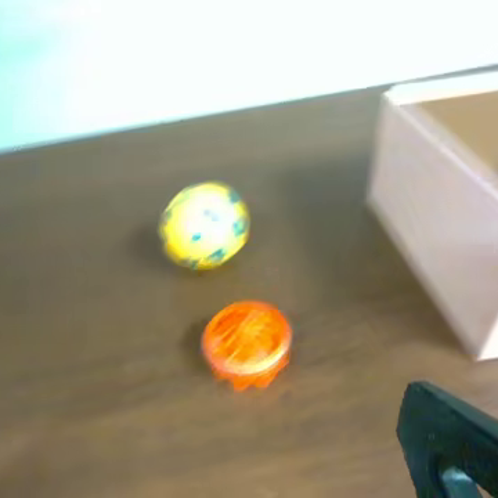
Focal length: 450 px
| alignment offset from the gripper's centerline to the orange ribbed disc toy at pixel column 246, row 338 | 1.3 inches right, 3.8 inches down |
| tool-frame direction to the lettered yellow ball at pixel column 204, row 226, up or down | down |
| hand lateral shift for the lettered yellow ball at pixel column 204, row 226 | 0.4 inches right |
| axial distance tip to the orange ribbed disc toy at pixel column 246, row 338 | 6.0 inches |
